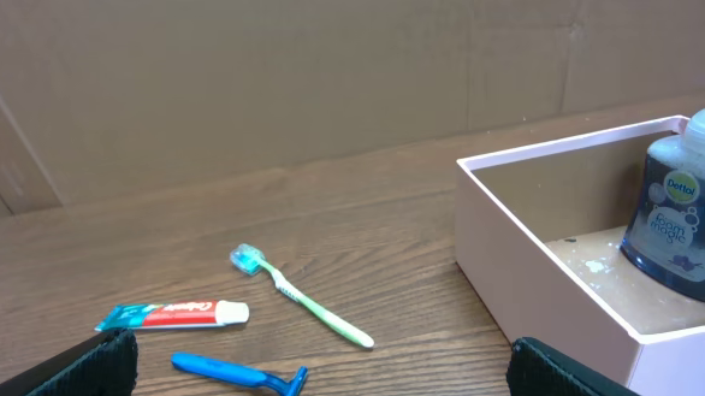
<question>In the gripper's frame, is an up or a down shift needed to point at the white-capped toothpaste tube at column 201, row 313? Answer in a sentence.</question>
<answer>It's down in the gripper's frame.</answer>
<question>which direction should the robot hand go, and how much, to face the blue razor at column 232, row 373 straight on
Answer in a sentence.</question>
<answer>The move is 2.5in left and 6.1in down.</answer>
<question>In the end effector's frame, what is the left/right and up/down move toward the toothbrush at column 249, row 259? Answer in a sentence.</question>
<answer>Go 2.9in left and 5.9in down.</answer>
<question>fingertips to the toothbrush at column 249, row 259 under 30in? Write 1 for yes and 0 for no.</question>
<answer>1</answer>
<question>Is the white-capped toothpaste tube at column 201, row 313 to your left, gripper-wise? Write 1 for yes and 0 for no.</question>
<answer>1</answer>
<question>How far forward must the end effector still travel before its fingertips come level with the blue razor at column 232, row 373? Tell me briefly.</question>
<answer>Estimated 5.1in.</answer>
